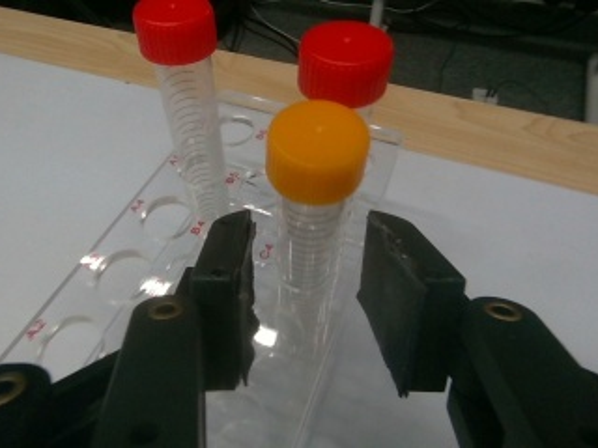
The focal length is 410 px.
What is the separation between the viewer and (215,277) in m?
0.073

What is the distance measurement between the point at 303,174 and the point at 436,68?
1.576 meters

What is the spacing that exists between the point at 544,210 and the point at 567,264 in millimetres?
36

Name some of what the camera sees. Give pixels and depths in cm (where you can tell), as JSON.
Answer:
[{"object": "clear plastic rack", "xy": [107, 271]}, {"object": "orange-capped tube", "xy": [318, 148], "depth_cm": 7.9}]

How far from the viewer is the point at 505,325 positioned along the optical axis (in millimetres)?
68

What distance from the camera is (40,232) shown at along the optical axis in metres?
0.212

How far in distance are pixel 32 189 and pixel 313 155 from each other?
0.222 meters

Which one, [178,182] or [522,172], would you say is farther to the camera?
[522,172]

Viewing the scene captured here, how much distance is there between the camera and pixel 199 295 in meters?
0.073

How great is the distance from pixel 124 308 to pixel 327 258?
62 mm

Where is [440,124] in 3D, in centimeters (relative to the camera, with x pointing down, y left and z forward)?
(-7.4, -10.3, 30.8)

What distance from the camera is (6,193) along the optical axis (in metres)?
0.229

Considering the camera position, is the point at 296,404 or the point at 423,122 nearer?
the point at 296,404

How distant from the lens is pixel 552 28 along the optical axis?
1.639m

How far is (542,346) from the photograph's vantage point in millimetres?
63

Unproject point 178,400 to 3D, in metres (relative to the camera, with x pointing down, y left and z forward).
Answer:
(0.023, 0.015, 0.051)

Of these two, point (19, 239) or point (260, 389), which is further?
point (19, 239)

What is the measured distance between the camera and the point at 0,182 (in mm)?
234
